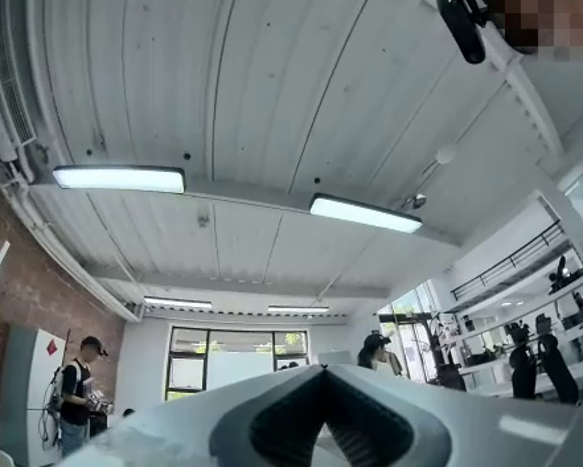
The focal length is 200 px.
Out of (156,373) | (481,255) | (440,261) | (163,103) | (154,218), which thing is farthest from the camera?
(481,255)

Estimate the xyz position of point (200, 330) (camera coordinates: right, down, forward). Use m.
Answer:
(-2.118, 2.119, 4.037)

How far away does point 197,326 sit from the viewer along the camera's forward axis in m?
3.994

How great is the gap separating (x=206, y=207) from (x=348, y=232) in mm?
1551

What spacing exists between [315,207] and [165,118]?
1271 millimetres

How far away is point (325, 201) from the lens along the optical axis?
1457 millimetres

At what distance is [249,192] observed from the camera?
1.686 metres

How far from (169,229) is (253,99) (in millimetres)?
1635

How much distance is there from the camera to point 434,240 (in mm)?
2109

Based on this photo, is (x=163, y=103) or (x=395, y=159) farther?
(x=395, y=159)

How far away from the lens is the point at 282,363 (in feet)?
13.207

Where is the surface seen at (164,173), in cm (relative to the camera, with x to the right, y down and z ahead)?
(-82.4, -40.0, 120.4)

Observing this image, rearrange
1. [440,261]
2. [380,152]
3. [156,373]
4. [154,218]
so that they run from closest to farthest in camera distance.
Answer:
[380,152]
[154,218]
[440,261]
[156,373]

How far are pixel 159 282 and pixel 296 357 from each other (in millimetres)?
3388

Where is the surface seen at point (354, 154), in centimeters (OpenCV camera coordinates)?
(49.5, -65.0, 152.3)

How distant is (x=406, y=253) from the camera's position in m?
2.650

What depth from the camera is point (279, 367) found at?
12.955 feet

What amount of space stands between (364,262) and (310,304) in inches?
65.92

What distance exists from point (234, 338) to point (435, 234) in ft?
14.569

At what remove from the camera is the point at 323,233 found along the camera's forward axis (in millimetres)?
2275

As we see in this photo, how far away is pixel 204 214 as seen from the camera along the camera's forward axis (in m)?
1.990

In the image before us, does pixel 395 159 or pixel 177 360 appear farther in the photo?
pixel 177 360

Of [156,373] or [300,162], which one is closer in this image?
[300,162]
